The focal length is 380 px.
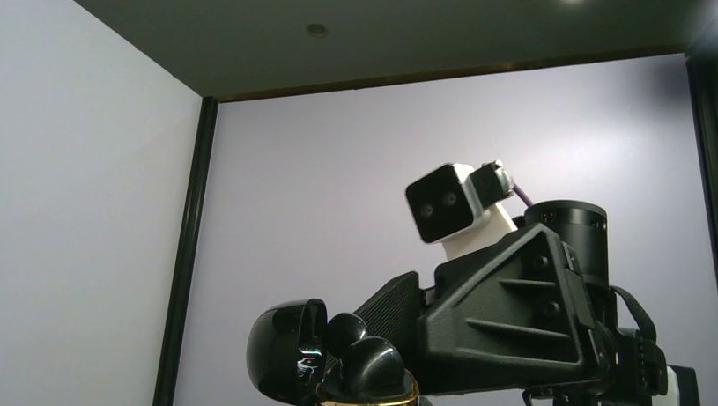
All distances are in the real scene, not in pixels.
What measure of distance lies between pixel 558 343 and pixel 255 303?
2.444 feet

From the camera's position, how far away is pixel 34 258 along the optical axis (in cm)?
58.7

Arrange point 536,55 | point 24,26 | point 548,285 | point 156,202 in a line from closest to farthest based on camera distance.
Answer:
1. point 548,285
2. point 24,26
3. point 156,202
4. point 536,55

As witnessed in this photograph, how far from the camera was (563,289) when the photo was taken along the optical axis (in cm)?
16.3

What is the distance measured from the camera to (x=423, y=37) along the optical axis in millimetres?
2370

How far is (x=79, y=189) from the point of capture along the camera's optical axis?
2.156 ft

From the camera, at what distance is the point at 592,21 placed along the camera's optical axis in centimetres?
218.2

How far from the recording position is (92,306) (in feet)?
2.211

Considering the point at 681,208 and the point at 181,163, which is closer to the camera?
the point at 681,208

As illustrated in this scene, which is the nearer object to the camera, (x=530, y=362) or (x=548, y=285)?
(x=530, y=362)

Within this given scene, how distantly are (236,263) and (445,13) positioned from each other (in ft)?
6.364

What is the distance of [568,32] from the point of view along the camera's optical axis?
2.276 m

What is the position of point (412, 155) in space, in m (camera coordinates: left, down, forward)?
(-0.112, -0.098, 0.794)

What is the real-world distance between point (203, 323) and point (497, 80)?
0.815 m

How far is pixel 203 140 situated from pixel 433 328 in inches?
36.98

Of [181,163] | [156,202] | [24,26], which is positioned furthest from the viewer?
[181,163]

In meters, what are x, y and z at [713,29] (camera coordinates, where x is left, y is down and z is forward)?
(-0.563, -0.276, 0.597)

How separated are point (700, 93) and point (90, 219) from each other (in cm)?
107.6

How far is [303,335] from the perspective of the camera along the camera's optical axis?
0.305ft

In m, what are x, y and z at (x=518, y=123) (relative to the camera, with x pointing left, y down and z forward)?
(-0.312, -0.155, 0.744)

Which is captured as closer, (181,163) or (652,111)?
(652,111)

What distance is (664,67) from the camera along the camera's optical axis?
68.4 centimetres

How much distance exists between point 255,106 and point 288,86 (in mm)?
2082
